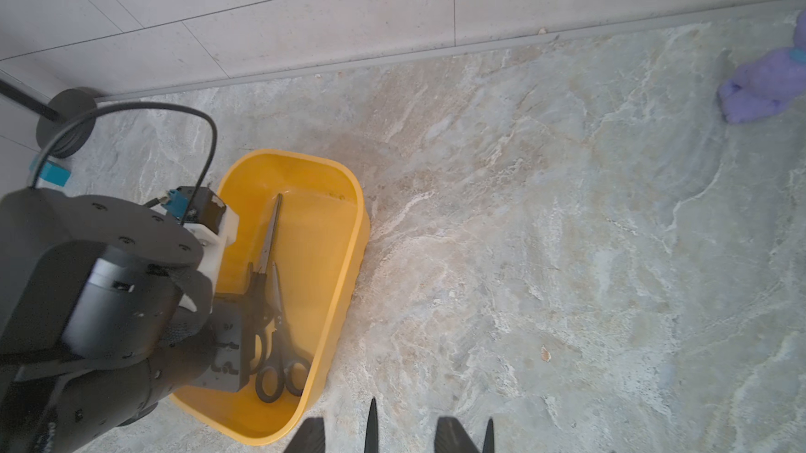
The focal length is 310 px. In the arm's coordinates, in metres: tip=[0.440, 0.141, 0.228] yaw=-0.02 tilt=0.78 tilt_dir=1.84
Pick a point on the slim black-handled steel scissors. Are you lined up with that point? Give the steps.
Slim black-handled steel scissors: at (283, 359)
Where the gripper would land, going straight down: (441, 376)
Gap right in the image ≈ -0.169 m
Gap up in the image ≈ 0.012 m
Image right, in the arm's axes = (cos(yaw), sin(yaw)) = (cos(-0.02), sin(-0.02)) = (1.000, -0.020)
Image up, in the arm's axes = (-sin(yaw), cos(yaw)) = (0.020, 1.000)
Move = gap right * image right + gap up * image up = -0.169 * (1.000, -0.020) + 0.012 * (0.020, 1.000) = (-0.169, 0.015) m
Goal = tip + move = (0.440, 0.141) + (-0.169, 0.015) = (0.271, 0.156) m
Distance to move = sqrt((-0.169)^2 + 0.015^2) = 0.170 m
Lined up (within 0.02 m)? 0.170 >= 0.02, so no
